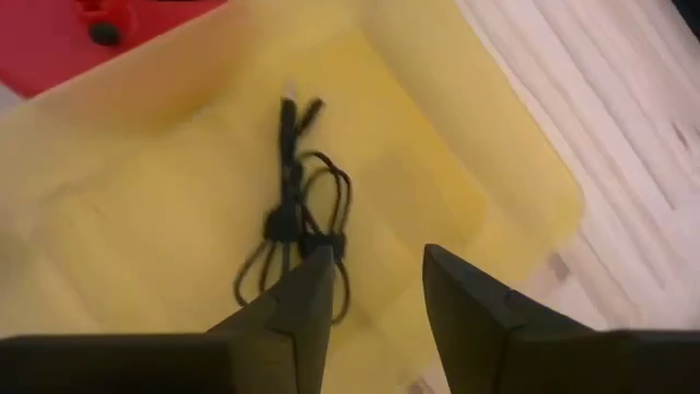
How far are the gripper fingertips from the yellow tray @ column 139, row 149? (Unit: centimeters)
16.3 centimeters
